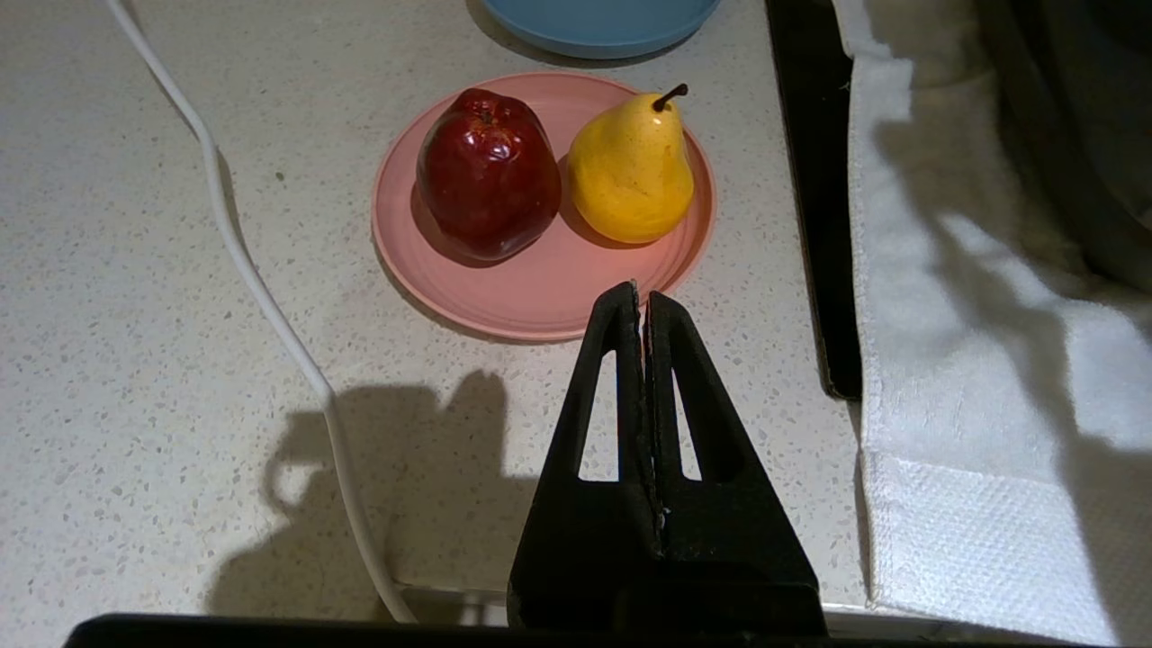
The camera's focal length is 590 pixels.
width (the yellow pear): 2.5 inches
the red apple width: 2.7 inches
the red apple/the pink plate closer to camera: the red apple
